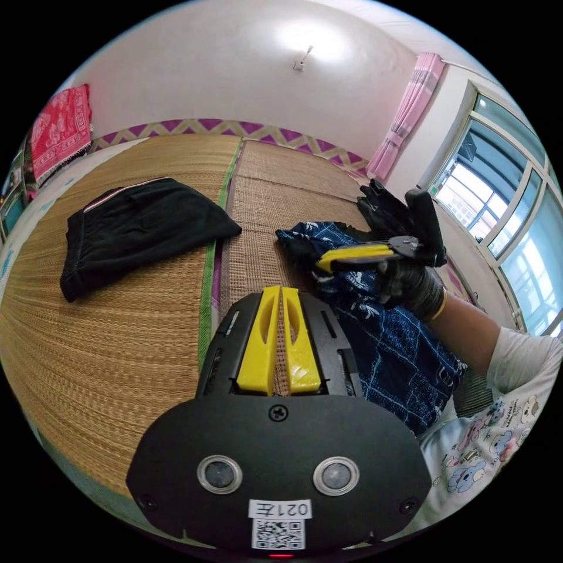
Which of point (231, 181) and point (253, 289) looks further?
point (231, 181)

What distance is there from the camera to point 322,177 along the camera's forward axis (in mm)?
1067

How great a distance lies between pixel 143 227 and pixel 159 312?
209 millimetres

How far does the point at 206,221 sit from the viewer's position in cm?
35.7

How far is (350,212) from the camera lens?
30.35 inches

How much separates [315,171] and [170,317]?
1.39 meters

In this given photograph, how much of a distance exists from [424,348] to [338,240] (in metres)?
0.44

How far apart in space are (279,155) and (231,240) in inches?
51.73

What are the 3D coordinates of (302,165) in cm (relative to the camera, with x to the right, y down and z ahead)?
(15.4, -101.5, 115.8)

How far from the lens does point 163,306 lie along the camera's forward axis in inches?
9.79

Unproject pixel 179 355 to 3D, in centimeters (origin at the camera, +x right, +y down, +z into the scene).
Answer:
(-16.4, 10.7, 21.6)

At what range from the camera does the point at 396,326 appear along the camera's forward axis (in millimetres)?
369

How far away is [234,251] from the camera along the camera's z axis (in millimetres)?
378

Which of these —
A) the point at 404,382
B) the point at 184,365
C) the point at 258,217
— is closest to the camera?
the point at 184,365

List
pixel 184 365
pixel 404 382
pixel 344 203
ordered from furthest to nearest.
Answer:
pixel 344 203, pixel 404 382, pixel 184 365

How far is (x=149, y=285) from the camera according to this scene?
25.7 centimetres

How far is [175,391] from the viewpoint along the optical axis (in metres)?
0.18

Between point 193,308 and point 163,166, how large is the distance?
84.1 cm

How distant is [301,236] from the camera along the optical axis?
441 millimetres

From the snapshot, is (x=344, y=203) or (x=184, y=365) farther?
(x=344, y=203)

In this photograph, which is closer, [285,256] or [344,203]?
[285,256]

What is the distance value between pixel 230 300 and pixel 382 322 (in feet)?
1.19

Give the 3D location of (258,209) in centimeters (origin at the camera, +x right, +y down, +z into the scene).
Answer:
(-8.4, -26.2, 51.9)
